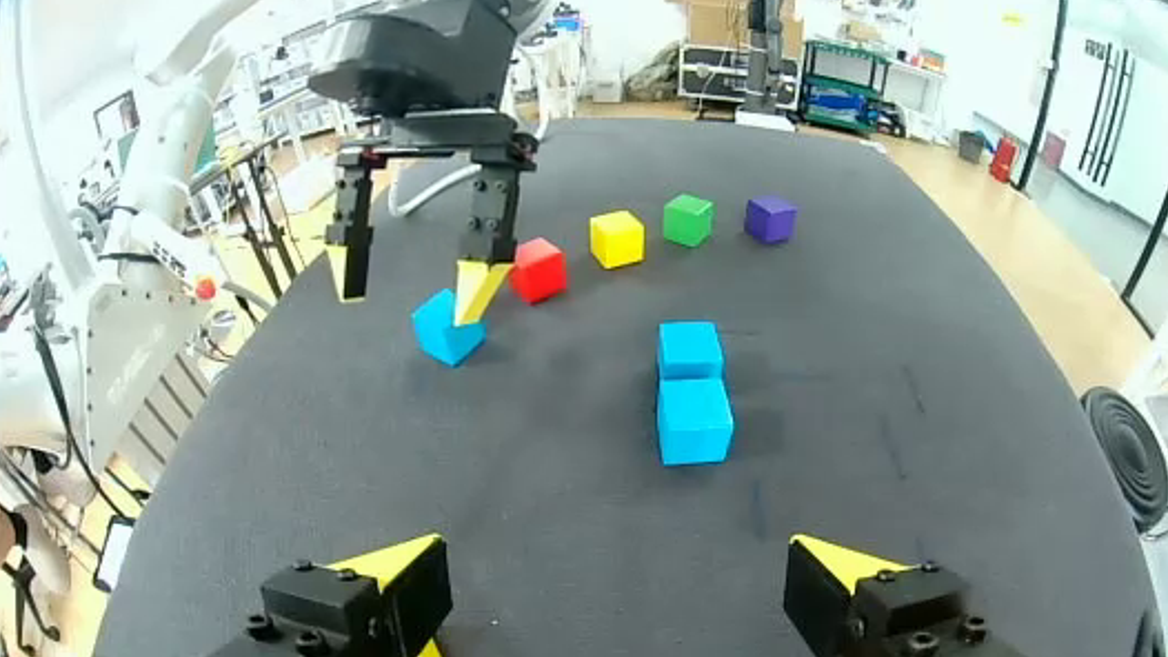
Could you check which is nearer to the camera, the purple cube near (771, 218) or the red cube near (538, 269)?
red cube
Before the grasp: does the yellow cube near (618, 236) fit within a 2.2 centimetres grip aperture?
No.
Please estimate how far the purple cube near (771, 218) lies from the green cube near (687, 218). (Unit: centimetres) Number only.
7.1
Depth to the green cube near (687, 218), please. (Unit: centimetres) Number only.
35.0
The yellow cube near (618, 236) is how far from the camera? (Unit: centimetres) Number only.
32.6
